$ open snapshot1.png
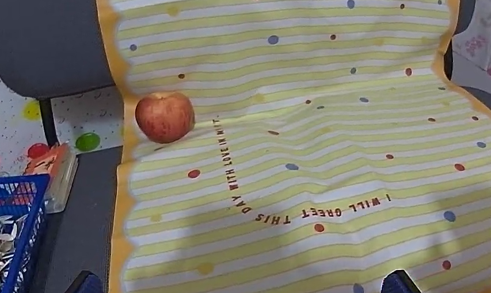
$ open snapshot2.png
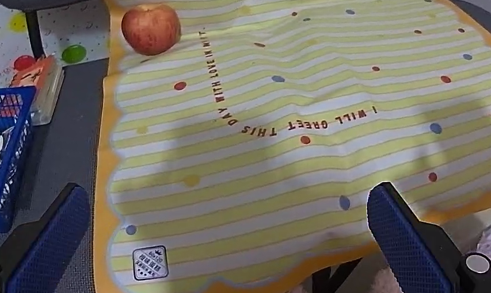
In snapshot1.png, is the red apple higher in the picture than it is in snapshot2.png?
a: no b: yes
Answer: a
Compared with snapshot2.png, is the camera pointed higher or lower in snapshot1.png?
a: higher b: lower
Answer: a
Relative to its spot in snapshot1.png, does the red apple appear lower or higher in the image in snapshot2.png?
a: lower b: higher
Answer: b
